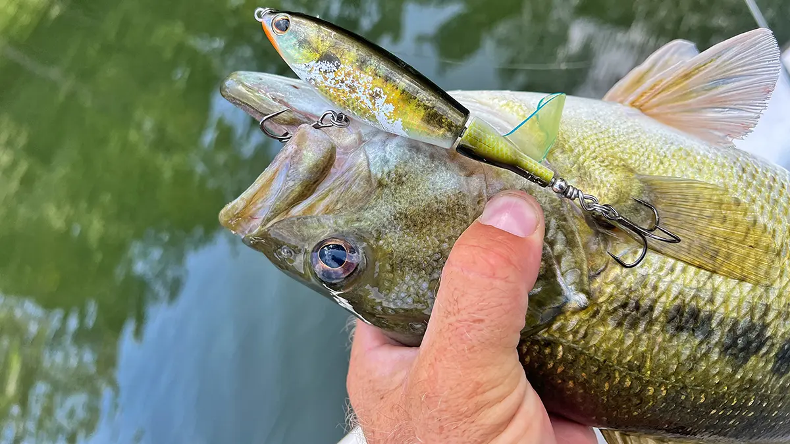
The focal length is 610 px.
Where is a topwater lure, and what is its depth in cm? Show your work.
Location: (426, 109)
Edges: (255, 18), (679, 239)
Span in the image = sqrt((679 - 255)**2 + (239 - 18)**2) = 478 px
Actual span ~ 14.2 cm
Depth = focal length * actual span / span in the image = 610 * 14.2 / 478 = 18.1 cm
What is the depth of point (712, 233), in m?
0.214
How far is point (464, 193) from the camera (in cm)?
20.8
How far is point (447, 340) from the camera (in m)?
0.197
